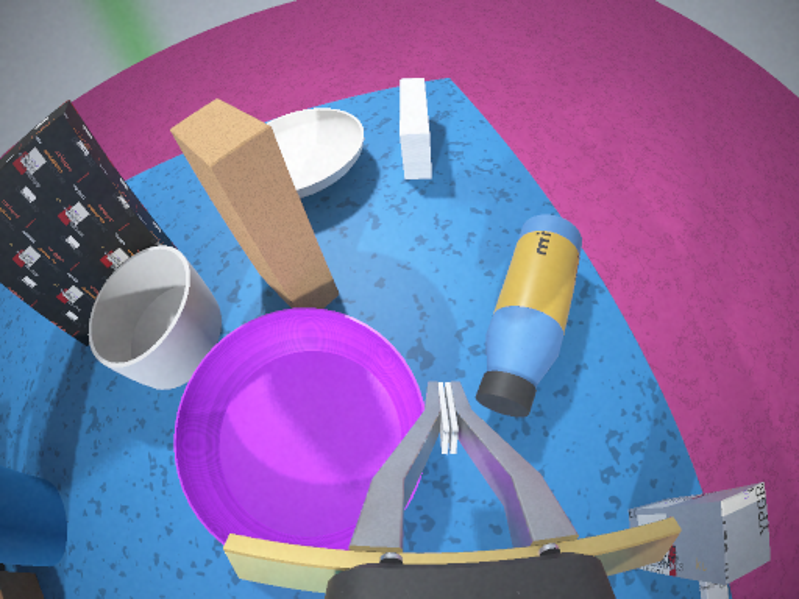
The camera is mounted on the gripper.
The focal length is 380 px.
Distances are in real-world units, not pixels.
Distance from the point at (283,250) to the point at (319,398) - 8.7 cm
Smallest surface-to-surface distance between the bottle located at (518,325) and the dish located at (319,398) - 2.9 cm
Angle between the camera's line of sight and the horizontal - 59°
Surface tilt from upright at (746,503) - 89°
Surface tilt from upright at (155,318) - 90°
